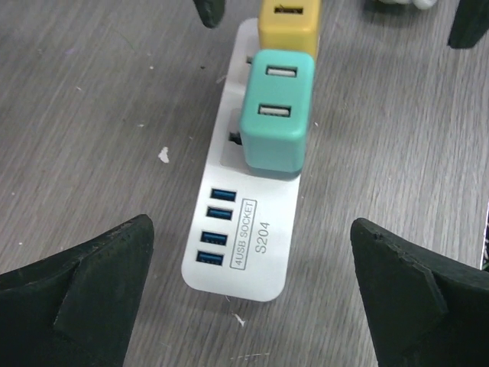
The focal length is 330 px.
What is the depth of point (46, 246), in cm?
19.0
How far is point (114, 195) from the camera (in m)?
0.20
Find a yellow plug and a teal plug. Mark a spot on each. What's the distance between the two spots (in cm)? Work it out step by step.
Yellow plug: pixel (289, 17), depth ~ 13.9 cm
Teal plug: pixel (276, 108), depth ~ 12.6 cm
Offset in the image plane ~ 4.2 cm
Depth offset = 13.9 - 12.6 = 1.3 cm
Straight-line distance = sqrt(offset in the image plane**2 + depth offset**2) = sqrt(4.2**2 + 1.3**2) = 4.4 cm
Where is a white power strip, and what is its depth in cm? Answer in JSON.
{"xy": [236, 269], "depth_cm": 15.1}
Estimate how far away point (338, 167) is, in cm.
19.6
